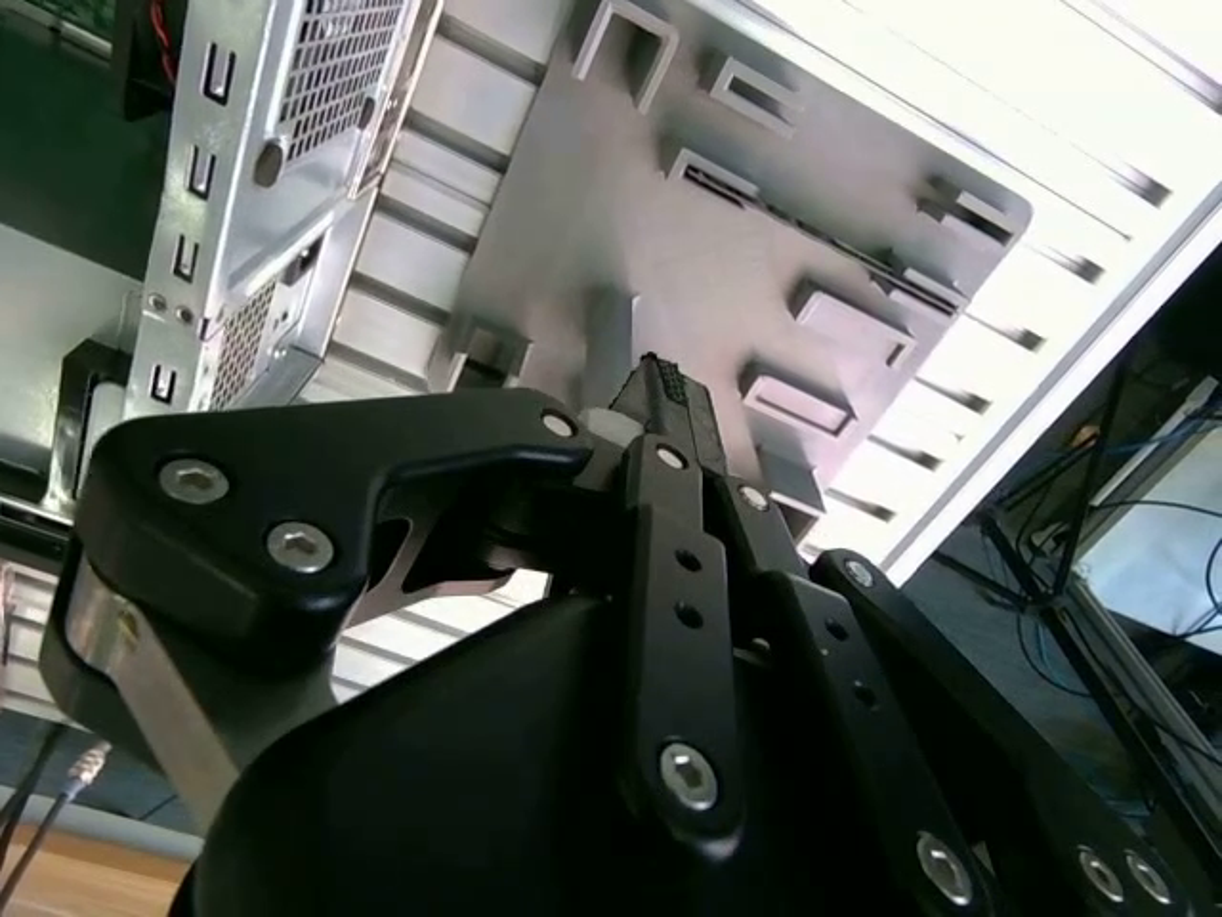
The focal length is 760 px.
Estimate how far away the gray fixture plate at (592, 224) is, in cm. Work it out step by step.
Real span ~ 21.4 cm
Opposite edges: (519, 143), (911, 372)
Span in the image = sqrt((911 - 519)**2 + (372 - 143)**2) = 454 px
Distance = focal length * real span / span in the image = 760 * 21.4 / 454 = 35.8 cm
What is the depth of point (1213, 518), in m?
1.264
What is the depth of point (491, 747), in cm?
6.8
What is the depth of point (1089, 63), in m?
0.304
